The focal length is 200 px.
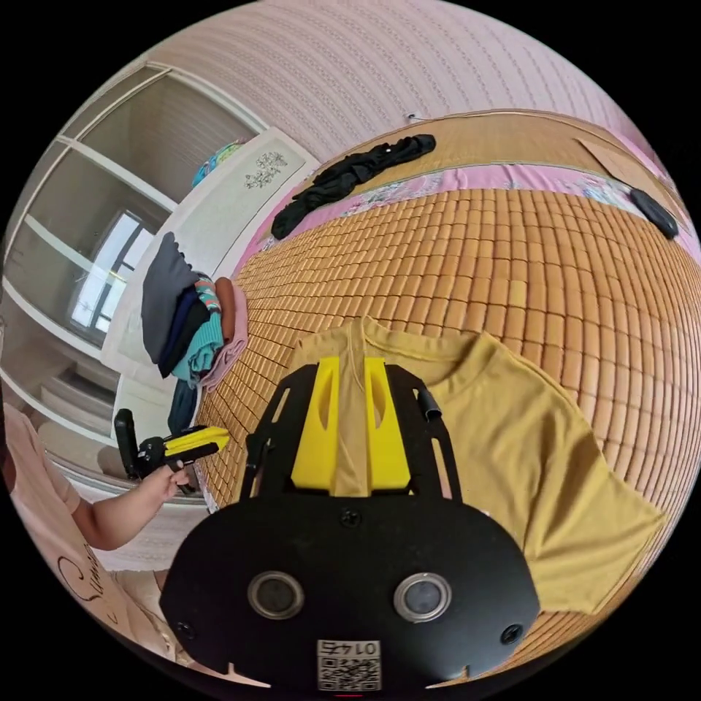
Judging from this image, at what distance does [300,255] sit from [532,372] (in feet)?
1.676

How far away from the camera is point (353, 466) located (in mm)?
197

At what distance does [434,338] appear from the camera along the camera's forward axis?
19.7cm

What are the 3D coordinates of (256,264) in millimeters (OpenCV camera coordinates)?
(-365, -352, 684)

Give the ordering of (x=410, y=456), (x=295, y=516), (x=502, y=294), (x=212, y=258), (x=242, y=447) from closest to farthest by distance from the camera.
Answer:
(x=295, y=516) < (x=410, y=456) < (x=502, y=294) < (x=242, y=447) < (x=212, y=258)

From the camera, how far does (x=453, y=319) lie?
19.3 cm

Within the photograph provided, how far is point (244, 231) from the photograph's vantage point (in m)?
0.874

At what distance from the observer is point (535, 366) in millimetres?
132

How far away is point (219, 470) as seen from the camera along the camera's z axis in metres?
0.341

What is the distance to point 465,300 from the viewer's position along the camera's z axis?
191 millimetres

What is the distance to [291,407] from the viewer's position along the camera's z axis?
8.4 cm

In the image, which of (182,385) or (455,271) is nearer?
(455,271)

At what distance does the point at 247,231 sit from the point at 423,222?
101.8 cm

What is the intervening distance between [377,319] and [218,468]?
0.435 metres

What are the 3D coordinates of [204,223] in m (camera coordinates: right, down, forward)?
(-0.730, -0.655, 0.720)

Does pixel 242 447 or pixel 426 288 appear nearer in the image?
pixel 426 288

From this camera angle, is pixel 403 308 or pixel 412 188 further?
pixel 412 188

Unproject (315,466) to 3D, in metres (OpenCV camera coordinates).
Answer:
(-0.013, 0.036, 0.062)

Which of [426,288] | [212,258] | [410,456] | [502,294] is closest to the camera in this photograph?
[410,456]

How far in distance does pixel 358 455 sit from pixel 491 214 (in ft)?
1.157

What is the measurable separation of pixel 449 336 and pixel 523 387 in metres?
0.085

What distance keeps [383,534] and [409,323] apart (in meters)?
0.206

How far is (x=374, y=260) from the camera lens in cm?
29.8
